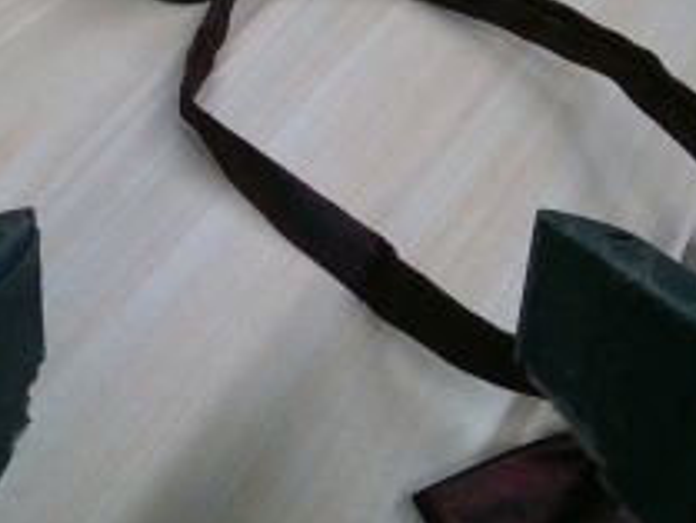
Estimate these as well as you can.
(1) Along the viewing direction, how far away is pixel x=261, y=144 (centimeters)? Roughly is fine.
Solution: 19 centimeters
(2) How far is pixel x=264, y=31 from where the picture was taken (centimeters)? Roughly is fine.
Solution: 20 centimeters
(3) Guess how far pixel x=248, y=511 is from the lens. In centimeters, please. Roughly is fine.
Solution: 15 centimeters
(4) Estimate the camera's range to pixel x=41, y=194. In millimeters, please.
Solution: 166 millimeters
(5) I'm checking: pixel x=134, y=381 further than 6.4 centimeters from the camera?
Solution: yes
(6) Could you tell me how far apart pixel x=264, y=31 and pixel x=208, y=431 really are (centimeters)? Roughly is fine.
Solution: 11 centimeters
